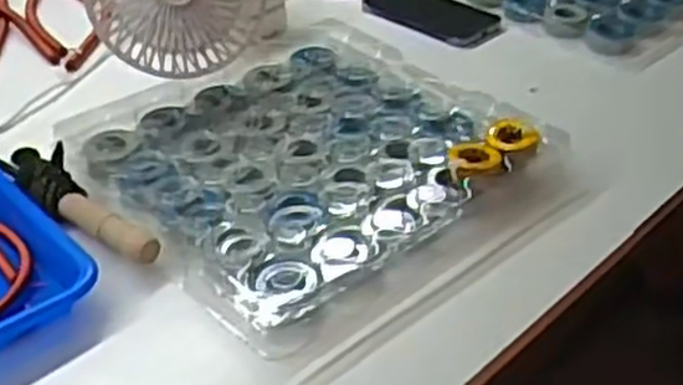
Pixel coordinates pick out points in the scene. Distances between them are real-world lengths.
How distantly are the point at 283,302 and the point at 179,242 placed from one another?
0.316 feet

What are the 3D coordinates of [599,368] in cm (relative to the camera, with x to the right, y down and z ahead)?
(38.9, 26.5, 126.9)

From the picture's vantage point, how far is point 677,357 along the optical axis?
4.041 feet

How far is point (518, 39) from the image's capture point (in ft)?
2.82

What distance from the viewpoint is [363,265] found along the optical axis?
0.57m

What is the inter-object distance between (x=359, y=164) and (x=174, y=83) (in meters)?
0.19

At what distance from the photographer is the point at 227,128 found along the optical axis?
710mm

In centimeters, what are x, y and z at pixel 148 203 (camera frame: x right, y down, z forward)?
(-14.1, 0.8, 63.1)

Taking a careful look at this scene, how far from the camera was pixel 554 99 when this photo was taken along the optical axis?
0.78m

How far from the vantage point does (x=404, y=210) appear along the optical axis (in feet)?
2.00

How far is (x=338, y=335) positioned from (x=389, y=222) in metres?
0.10

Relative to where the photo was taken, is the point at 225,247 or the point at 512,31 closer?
the point at 225,247

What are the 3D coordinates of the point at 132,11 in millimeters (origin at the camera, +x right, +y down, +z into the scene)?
(-179, -155, 736)

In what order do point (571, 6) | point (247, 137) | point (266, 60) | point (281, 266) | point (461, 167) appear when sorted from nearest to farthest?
point (281, 266), point (461, 167), point (247, 137), point (266, 60), point (571, 6)

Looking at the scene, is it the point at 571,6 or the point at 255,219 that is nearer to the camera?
the point at 255,219

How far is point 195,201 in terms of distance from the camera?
0.63m

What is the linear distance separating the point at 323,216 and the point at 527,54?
33.8 centimetres

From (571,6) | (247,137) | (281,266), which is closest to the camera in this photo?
(281,266)

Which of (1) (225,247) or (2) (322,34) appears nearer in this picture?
(1) (225,247)

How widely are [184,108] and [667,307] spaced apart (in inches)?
32.45

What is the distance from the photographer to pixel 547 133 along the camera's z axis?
0.66 metres

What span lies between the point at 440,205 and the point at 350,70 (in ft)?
0.71

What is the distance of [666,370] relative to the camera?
1238 millimetres
